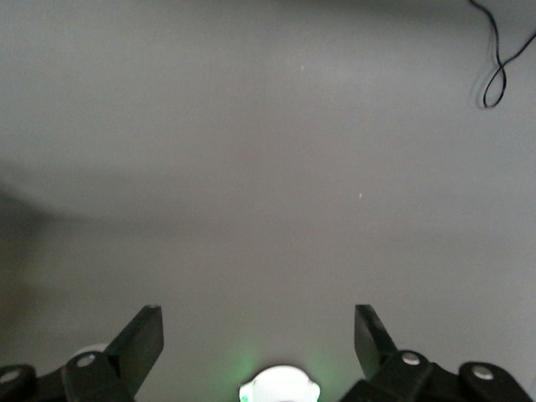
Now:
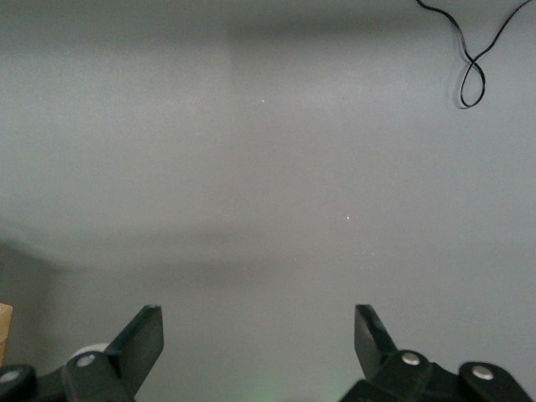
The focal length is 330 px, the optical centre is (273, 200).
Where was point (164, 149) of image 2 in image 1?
[188, 101]
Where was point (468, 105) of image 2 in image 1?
[487, 106]
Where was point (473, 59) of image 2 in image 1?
[502, 64]
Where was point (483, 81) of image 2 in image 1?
[504, 86]
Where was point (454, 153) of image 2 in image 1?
[464, 148]
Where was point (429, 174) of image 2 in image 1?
[439, 164]
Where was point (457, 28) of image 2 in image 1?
[494, 29]
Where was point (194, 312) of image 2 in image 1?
[195, 272]
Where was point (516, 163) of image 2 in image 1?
[512, 164]
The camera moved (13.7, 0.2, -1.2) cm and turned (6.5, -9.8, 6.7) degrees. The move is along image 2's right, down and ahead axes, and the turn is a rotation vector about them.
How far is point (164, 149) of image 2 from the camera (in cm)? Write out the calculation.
Match in image 1: (188, 101)
Lens distortion: small
With the camera's turn undone = (188, 101) rotated by (-6.5, 9.8, -6.7) degrees = (239, 150)
Parallax in x = 239 - 164 = 75 px
Pixels from centre = 239 - 273 = -34 px
Depth = (focal length × move right - pixels from centre × move ahead) / parallax = (330 × 13.7 - (-34) × (-1.2)) / 75 = (4521 - 40.8) / 75 = 4480.2 / 75 = 59.7 cm
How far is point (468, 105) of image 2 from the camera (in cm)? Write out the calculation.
Match in image 1: (487, 106)
Lens distortion: small
With the camera's turn undone = (487, 106) rotated by (-6.5, 9.8, -6.7) degrees = (557, 106)
Parallax in x = 557 - 468 = 89 px
Pixels from centre = 557 - 273 = 284 px
Depth = (focal length × move right - pixels from centre × move ahead) / parallax = (330 × 13.7 - 284 × (-1.2)) / 89 = (4521 - (-340.8)) / 89 = 4861.8 / 89 = 54.6 cm
